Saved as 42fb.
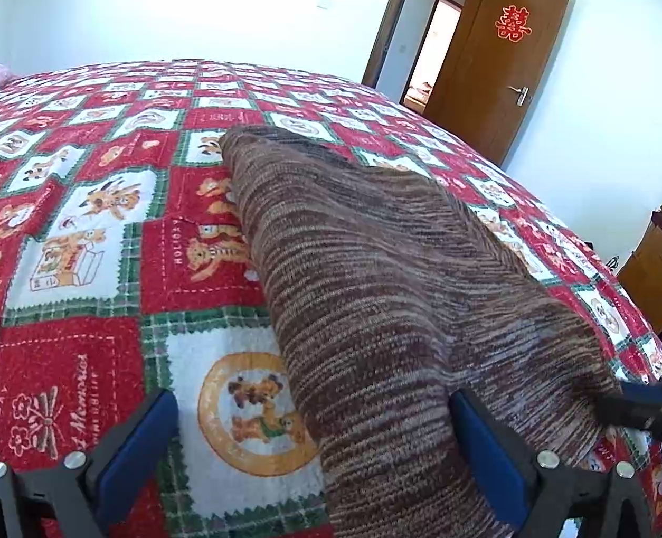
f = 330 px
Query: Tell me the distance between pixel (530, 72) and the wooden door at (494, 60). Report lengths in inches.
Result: 13.3
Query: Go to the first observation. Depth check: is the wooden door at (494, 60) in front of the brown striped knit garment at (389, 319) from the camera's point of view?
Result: nope
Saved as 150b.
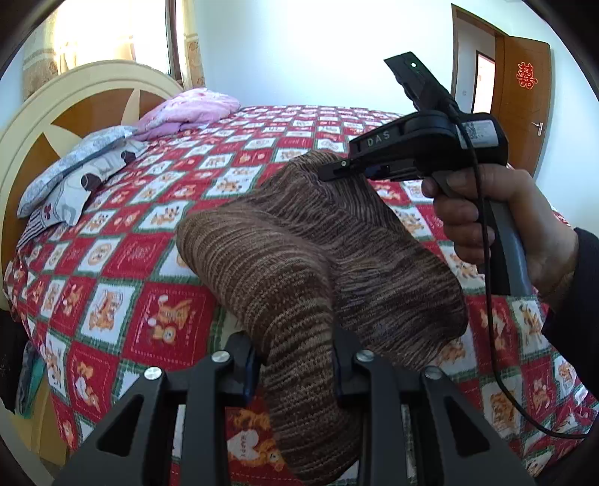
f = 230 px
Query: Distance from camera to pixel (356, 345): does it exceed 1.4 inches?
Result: yep
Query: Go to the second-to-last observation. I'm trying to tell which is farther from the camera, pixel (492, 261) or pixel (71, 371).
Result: pixel (492, 261)
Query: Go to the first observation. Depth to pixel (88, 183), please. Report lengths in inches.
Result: 7.6
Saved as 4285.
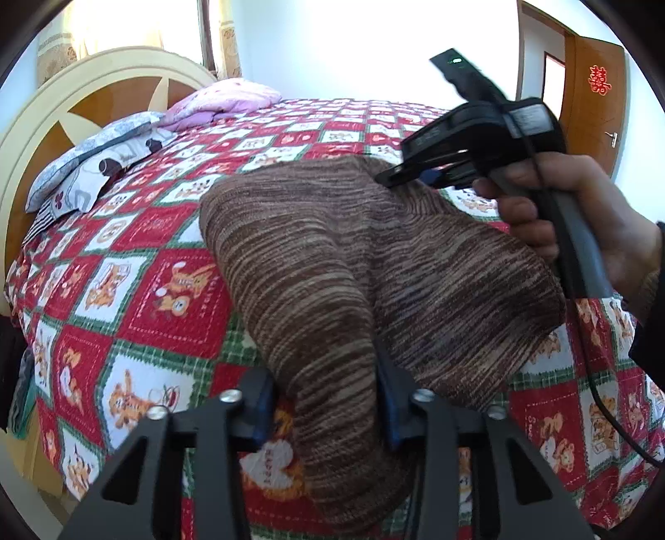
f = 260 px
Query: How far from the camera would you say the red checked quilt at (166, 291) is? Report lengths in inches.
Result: 6.4
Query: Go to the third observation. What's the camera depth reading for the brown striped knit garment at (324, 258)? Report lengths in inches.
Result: 4.4
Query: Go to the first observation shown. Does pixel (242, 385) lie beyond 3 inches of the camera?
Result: yep
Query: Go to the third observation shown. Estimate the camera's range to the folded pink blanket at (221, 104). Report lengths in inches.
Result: 31.5
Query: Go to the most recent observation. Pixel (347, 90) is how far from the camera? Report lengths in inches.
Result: 66.0
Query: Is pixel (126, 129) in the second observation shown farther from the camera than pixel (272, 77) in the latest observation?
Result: nope
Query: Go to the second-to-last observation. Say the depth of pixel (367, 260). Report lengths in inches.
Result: 6.9
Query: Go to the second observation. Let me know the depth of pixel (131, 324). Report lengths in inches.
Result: 7.2
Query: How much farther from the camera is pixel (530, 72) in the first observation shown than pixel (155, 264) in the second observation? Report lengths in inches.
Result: 52.3
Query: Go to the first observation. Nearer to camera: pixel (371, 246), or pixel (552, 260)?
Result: pixel (371, 246)
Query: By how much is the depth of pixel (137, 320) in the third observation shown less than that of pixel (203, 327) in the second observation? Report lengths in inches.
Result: 1.6
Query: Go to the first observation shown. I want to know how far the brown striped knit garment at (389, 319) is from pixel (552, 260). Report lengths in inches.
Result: 12.9
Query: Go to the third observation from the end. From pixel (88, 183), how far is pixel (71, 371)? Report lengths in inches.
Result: 6.7
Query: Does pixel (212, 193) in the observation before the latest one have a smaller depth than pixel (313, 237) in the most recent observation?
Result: nope
